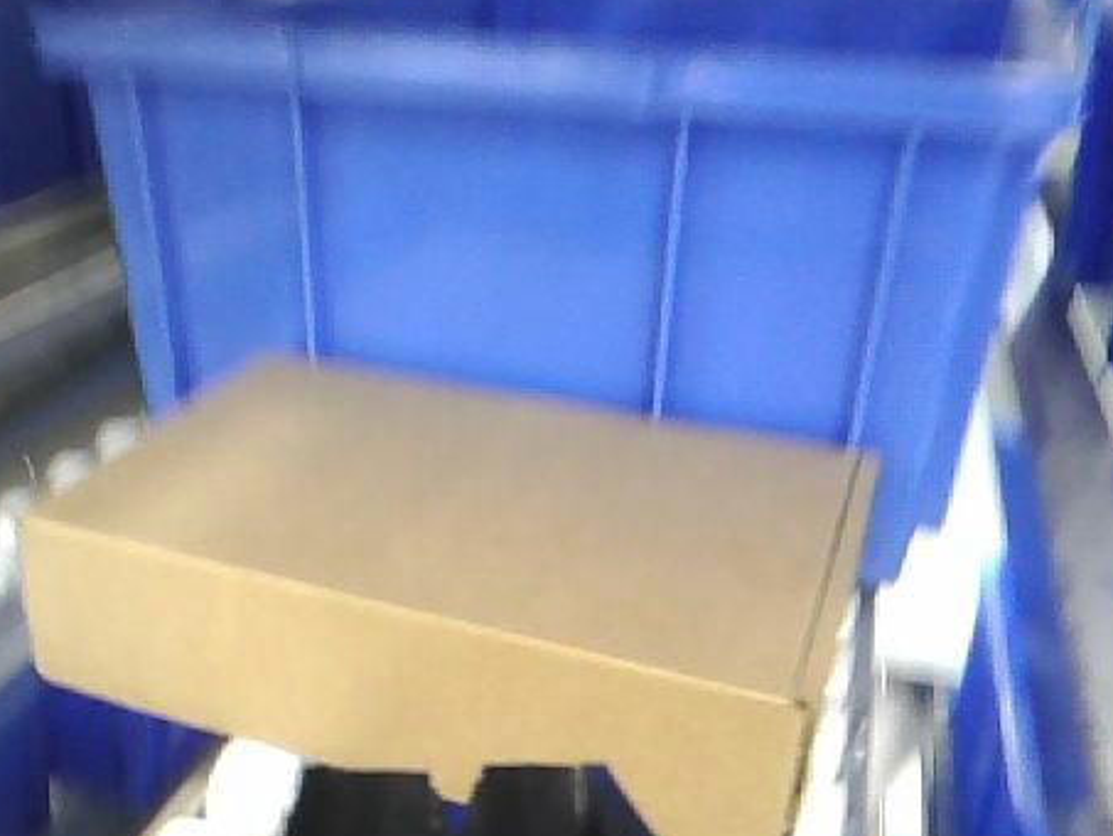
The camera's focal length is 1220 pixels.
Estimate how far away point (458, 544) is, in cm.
33.9
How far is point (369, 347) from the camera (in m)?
0.461
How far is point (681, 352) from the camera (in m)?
0.415
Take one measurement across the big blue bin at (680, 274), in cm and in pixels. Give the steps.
Real size: about 31.4 cm
Endpoints: (127, 259), (1001, 283)
Size in the image = sqrt((1001 - 127)^2 + (283 - 259)^2) = 874 px
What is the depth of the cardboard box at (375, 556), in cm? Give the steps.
Real size: about 21.9 cm
Endpoints: (83, 481), (826, 672)
Size in the image = sqrt((826 - 83)^2 + (672 - 481)^2) = 767 px
Depth = focal length * real size / size in the image = 1220 * 21.9 / 767 = 34.8 cm
